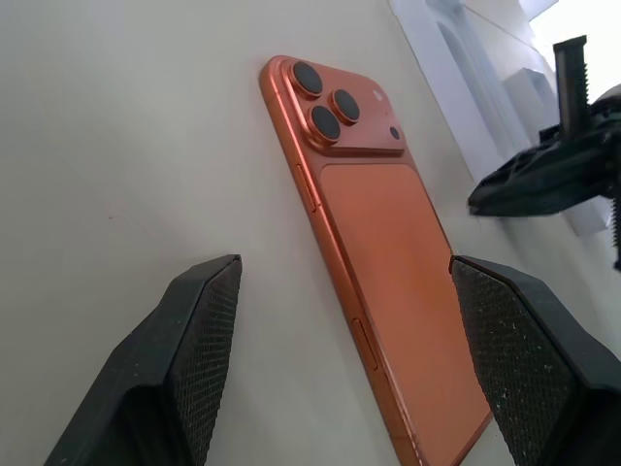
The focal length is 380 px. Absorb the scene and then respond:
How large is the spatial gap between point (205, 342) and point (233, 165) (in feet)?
0.198

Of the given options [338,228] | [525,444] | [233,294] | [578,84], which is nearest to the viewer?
[525,444]

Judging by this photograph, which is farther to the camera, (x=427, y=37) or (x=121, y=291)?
(x=427, y=37)

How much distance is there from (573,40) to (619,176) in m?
0.071

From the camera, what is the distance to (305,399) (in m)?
0.102

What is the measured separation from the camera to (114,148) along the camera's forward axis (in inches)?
3.71

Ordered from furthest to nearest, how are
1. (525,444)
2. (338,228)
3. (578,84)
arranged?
(578,84) > (338,228) > (525,444)

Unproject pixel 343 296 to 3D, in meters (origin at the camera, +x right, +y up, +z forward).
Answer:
(0.011, -0.020, 0.124)

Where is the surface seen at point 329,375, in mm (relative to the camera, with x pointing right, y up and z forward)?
(6, -41, 111)

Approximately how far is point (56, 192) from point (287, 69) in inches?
3.45

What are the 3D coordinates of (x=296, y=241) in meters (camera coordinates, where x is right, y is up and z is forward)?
(-0.004, -0.002, 0.122)

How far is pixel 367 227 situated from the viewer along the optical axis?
0.454ft

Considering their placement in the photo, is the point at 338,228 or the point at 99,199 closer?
the point at 99,199

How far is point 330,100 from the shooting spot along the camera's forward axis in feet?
0.479

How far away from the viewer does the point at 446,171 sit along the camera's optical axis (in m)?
0.219

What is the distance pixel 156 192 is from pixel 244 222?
0.025 meters

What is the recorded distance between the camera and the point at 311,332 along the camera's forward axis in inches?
4.42

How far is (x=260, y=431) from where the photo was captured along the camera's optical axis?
0.296 ft

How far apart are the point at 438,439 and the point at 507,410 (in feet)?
0.189

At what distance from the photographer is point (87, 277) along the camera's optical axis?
3.19 inches

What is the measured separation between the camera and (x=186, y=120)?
0.110 meters

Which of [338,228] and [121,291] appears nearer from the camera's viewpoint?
[121,291]

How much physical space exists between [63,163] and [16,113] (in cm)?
1.4
